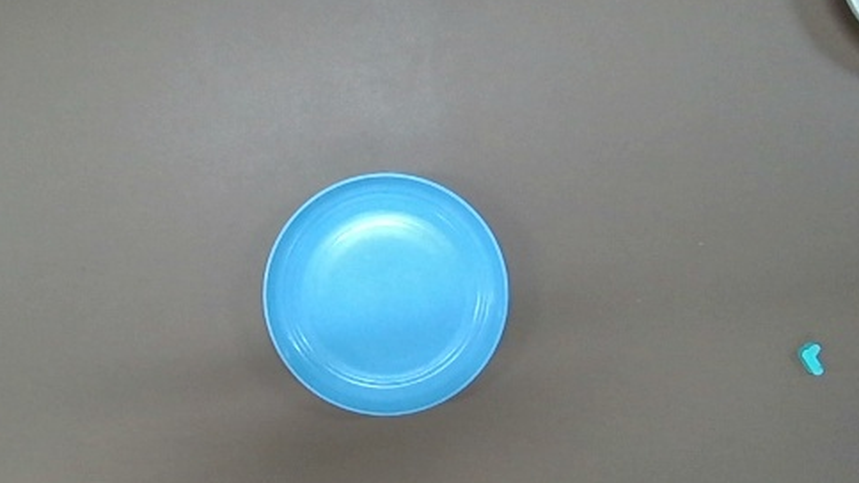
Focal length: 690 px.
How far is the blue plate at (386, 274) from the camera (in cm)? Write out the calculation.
Physical span ≈ 19.6 cm
Edge pixels: (263, 294), (506, 294)
Span in pixels = 506 − 263 = 243 px
Depth = focal length × physical span ÷ span in pixels = 690 × 19.6 ÷ 243 = 55.7 cm
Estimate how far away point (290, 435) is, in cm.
59.4
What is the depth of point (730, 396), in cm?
58.0
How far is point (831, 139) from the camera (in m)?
0.556
